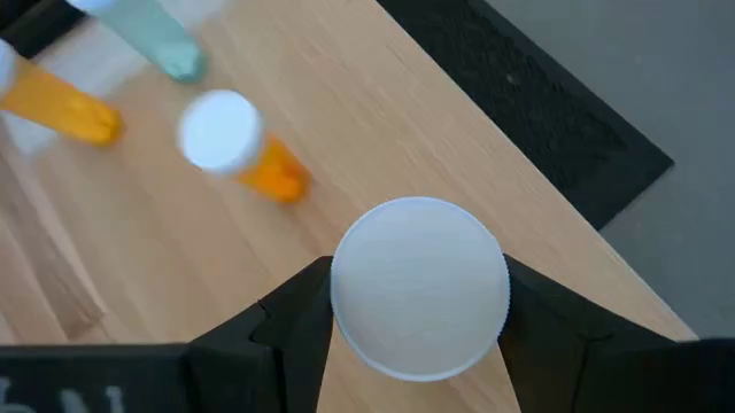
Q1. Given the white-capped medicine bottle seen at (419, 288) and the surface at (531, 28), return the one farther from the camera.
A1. the surface at (531, 28)

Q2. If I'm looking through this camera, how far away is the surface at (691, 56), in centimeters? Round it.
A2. 113 cm

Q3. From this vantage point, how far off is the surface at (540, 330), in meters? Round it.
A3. 0.07 m

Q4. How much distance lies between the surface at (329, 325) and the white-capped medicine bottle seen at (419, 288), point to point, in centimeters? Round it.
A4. 3 cm

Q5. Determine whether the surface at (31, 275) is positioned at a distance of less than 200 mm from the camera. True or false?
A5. false

